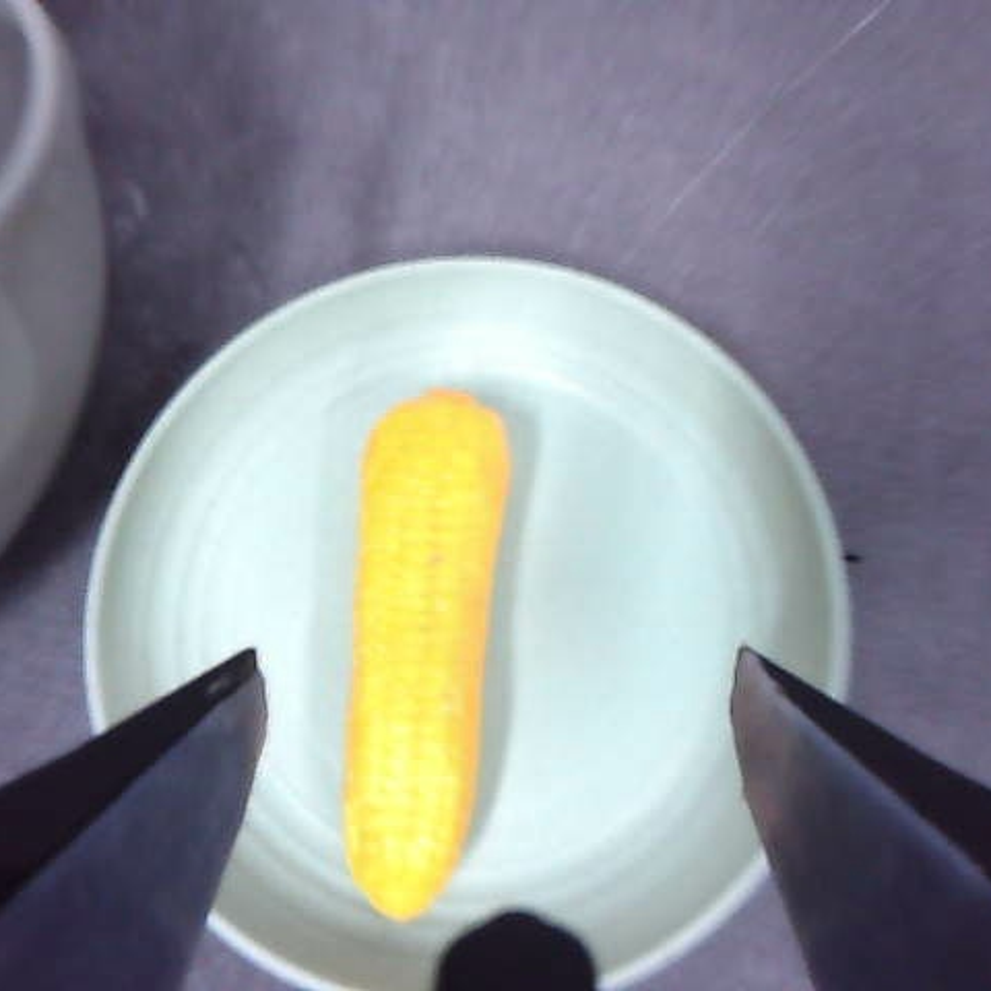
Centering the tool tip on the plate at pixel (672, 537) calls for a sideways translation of 0.050 metres to the right.
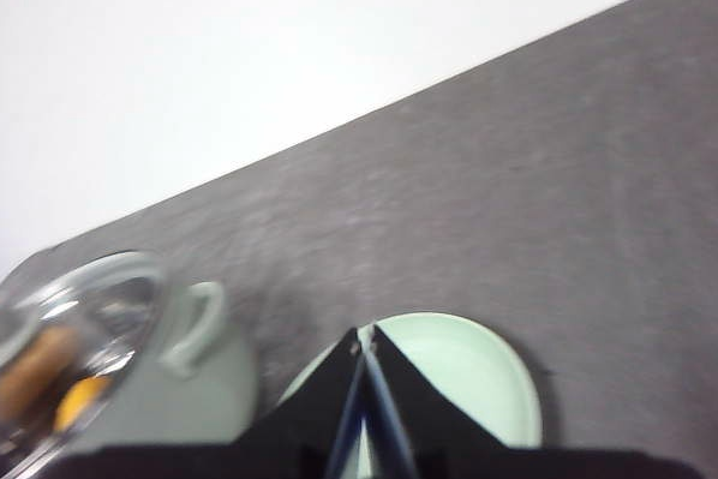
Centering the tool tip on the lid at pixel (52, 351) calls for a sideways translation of 0.275 metres to the left.
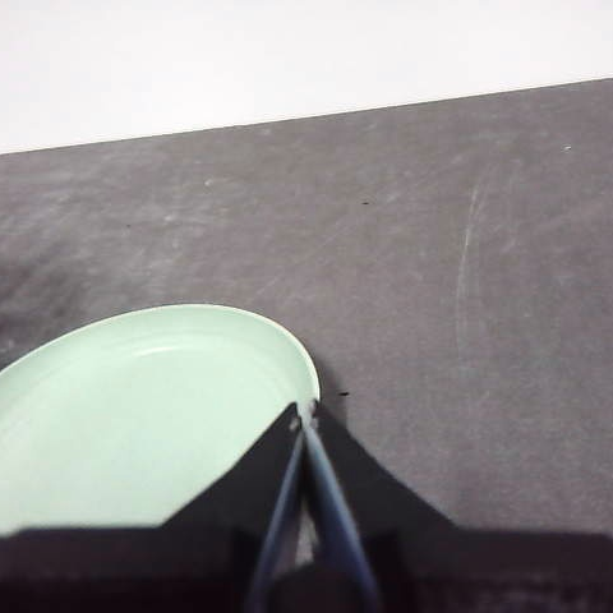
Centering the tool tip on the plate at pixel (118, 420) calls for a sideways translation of 0.102 metres to the left.
